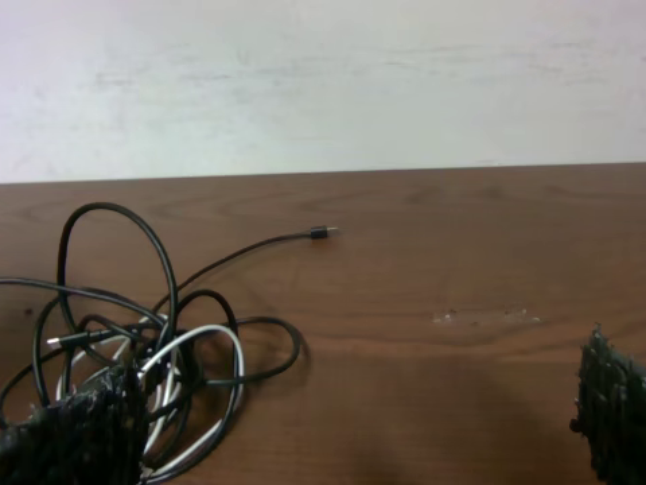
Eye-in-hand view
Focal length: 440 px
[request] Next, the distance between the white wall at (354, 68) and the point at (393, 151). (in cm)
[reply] Roughly 12.0 cm.
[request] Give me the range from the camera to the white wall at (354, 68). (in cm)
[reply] Roughly 54.0 cm.
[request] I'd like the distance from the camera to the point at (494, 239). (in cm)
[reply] Roughly 43.3 cm.
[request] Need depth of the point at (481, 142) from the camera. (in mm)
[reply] Roughly 565 mm.
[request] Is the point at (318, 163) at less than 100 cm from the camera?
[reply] Yes.
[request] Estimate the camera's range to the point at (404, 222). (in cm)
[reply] Roughly 48.1 cm.
